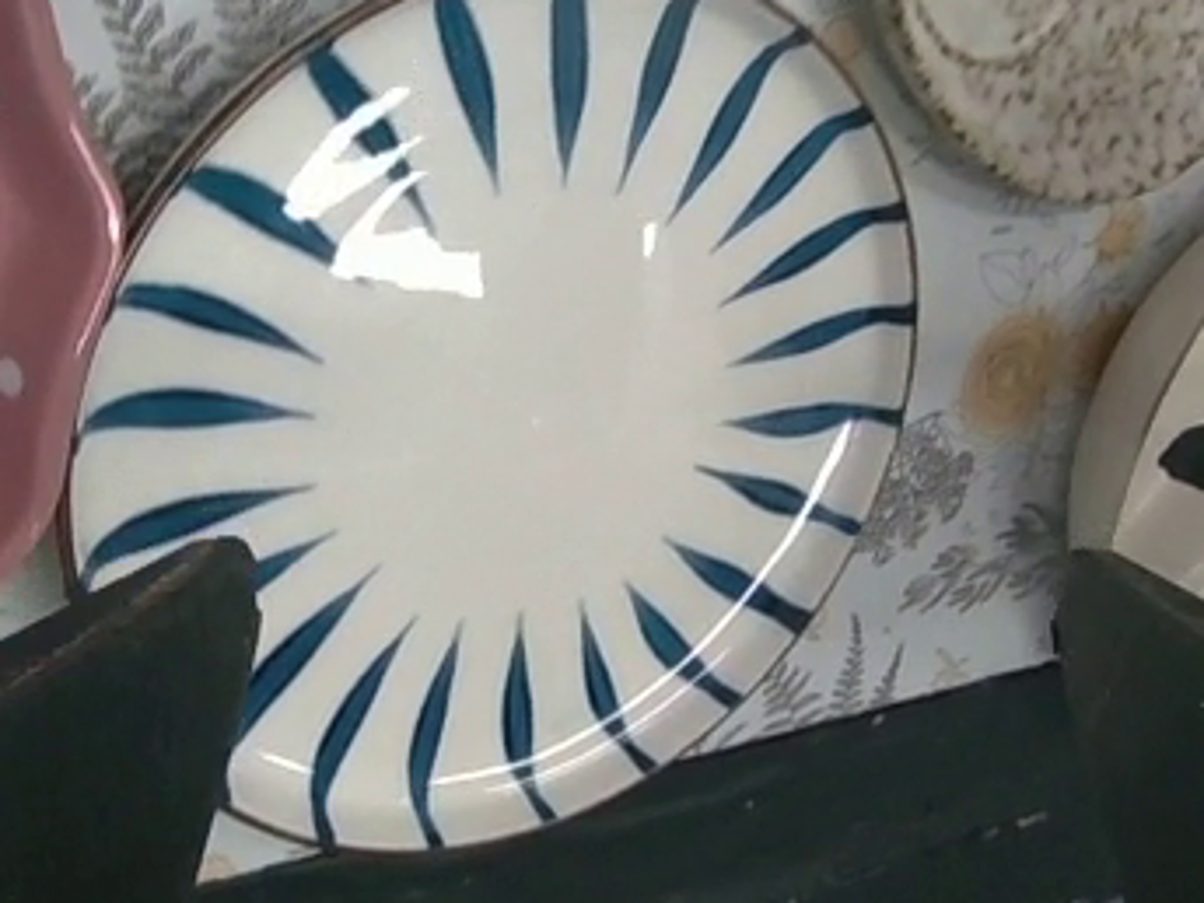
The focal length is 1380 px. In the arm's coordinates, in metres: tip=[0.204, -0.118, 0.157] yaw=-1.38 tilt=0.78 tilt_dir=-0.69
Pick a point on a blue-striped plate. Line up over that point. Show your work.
Blue-striped plate: at (491, 400)
Where the gripper would land: (224, 274)
Offset right in the image ≈ 0.054 m
Offset up in the image ≈ -0.039 m
Image right, in the arm's axes = (cos(yaw), sin(yaw)) = (cos(-1.38), sin(-1.38)) = (0.190, -0.982)
Image up, in the arm's axes = (-sin(yaw), cos(yaw)) = (0.982, 0.190)
Move = offset right × image right + offset up × image up = 0.054 × (0.190, -0.982) + (-0.039) × (0.982, 0.190) = (-0.028, -0.060) m
Target = tip + move = (0.204, -0.118) + (-0.028, -0.060) = (0.176, -0.178) m
Distance to move = √((-0.028)² + (-0.060)²) = 0.066 m
Lined up to begin with (within 0.02 m)? 0.066 ≥ 0.02, so no
